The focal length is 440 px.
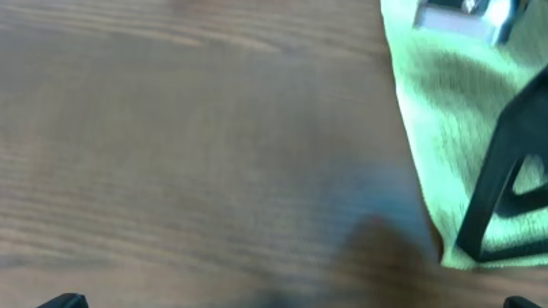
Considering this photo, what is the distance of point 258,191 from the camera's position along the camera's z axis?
27.6 centimetres

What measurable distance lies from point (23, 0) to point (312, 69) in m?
0.258

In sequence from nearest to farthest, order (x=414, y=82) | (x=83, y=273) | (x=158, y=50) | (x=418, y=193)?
(x=83, y=273), (x=418, y=193), (x=414, y=82), (x=158, y=50)

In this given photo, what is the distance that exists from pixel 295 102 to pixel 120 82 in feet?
0.427

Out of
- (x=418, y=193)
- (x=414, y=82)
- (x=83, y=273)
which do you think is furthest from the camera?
(x=414, y=82)

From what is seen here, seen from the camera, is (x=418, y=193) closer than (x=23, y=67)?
Yes

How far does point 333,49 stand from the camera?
34.7cm

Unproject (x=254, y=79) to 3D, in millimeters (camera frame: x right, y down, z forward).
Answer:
(-14, -55, 330)

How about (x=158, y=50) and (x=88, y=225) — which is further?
(x=158, y=50)

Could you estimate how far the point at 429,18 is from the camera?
0.186 m

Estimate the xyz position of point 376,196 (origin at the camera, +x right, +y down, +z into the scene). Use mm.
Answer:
(64, 26, 273)

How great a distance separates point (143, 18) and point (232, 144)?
0.499 ft

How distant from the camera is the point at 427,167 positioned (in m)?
0.281

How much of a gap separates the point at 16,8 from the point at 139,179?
215 millimetres

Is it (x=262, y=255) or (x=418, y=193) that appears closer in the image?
(x=262, y=255)

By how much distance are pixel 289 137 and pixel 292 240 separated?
0.075 meters

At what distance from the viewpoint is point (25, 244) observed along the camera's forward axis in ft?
0.847

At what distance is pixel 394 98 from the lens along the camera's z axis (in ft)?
1.043

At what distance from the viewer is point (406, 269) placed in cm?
24.6

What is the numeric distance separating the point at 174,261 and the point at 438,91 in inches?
8.55

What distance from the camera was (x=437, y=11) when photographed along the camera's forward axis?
0.184 meters

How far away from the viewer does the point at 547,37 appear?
0.348 metres

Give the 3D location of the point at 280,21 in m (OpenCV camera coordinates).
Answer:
(0.005, -0.110, 0.367)
